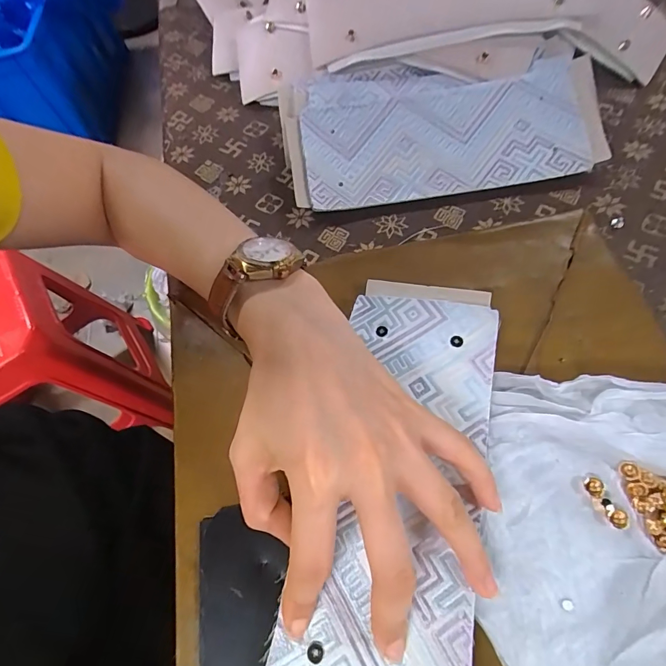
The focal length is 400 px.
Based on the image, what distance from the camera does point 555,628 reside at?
7.49 inches

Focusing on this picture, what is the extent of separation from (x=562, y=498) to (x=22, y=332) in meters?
0.76

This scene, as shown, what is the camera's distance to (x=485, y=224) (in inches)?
12.24

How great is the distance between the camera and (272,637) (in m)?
0.19

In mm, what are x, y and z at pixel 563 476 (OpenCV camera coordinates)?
(128, 80, 221)

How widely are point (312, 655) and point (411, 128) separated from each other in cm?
36.6

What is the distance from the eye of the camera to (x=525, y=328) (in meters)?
0.26

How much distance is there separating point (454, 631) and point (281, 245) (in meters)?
0.21

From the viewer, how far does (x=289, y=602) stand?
181mm

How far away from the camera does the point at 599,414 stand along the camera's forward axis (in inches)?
8.19

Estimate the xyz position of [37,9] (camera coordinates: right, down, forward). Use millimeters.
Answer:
(-851, -934, 1146)

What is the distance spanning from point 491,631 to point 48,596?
1.076ft

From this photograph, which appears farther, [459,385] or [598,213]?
[598,213]

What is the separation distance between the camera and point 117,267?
1342mm

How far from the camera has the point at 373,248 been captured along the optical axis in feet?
1.00

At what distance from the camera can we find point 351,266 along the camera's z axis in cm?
29.4

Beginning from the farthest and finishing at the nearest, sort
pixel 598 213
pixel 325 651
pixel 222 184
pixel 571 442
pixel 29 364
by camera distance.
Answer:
pixel 29 364 > pixel 222 184 > pixel 598 213 > pixel 571 442 > pixel 325 651

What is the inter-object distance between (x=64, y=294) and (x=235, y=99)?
727 millimetres

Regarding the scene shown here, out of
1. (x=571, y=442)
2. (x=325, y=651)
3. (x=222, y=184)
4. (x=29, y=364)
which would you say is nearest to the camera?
(x=325, y=651)

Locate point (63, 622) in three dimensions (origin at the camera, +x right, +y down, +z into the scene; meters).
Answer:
(-0.211, 0.226, 0.310)

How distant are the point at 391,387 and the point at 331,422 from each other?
40 millimetres

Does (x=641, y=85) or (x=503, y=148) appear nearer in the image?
(x=503, y=148)

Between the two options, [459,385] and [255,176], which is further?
[255,176]
